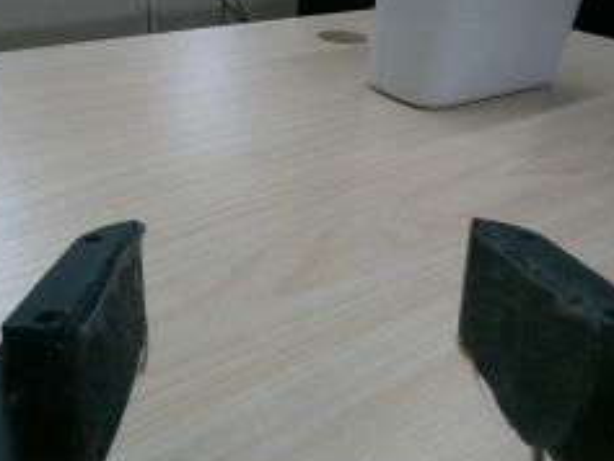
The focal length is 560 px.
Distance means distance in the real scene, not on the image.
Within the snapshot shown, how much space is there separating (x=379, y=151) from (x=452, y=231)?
8.1 cm

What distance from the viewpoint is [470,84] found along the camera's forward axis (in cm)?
37.0

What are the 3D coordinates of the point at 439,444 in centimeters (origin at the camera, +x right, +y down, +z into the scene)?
(3.5, 5.8, 15.7)

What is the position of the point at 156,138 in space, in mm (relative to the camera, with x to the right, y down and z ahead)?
(-83, -51, 303)

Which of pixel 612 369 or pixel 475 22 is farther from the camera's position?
pixel 475 22

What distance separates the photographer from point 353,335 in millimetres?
189

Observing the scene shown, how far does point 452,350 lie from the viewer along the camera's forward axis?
18.8cm

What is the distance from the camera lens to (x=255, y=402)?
162mm

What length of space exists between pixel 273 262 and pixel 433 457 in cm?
9.3

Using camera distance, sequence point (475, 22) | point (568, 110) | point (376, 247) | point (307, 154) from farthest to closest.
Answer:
point (568, 110) → point (475, 22) → point (307, 154) → point (376, 247)

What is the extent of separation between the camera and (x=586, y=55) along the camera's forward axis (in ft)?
1.69

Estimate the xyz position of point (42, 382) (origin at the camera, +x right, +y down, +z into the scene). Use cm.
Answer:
(-3.2, 1.8, 6.5)

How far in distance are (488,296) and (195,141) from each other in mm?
234

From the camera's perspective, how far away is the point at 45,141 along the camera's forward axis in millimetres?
290

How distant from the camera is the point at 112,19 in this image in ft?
5.02

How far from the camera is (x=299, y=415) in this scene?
6.28 inches

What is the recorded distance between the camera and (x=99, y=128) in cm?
30.8

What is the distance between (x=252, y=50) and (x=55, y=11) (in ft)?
3.99

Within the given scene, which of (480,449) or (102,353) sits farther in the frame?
(480,449)

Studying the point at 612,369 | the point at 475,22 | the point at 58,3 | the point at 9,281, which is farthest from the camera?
the point at 58,3

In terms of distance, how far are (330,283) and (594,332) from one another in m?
0.14

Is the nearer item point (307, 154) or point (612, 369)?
point (612, 369)

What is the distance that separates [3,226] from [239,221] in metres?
0.10
